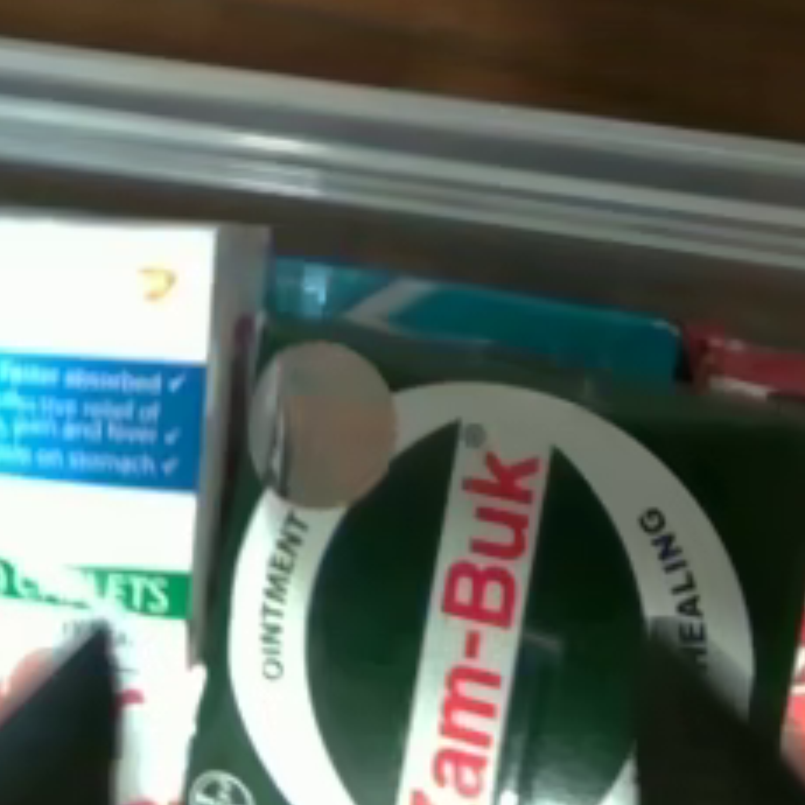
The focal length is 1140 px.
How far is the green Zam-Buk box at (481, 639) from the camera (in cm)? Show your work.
Real span ≈ 6.3 cm
Endpoints: (218, 595), (784, 691)
Span in the image = √((784 − 218)² + (691 − 595)²) = 574 px
Distance from the camera = focal length × real span / span in the image = 1140 × 6.3 / 574 = 12.5 cm
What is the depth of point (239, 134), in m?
0.18
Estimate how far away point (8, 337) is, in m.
0.12
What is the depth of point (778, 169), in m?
0.17
